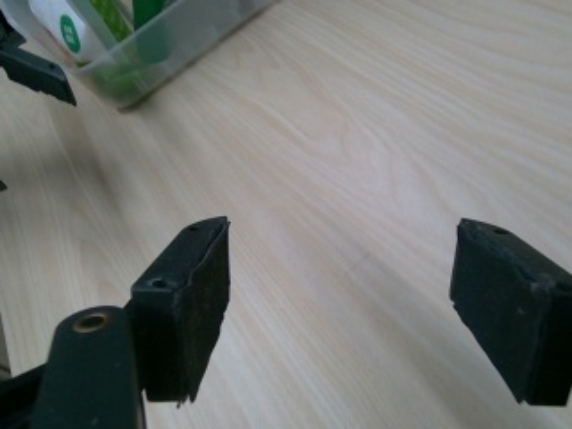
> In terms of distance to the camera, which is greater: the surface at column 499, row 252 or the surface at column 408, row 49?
The surface at column 408, row 49
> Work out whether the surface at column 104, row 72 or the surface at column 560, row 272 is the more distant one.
The surface at column 104, row 72
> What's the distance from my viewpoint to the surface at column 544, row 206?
Approx. 7.1 inches
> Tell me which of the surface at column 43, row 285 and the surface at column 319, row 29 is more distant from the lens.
The surface at column 319, row 29
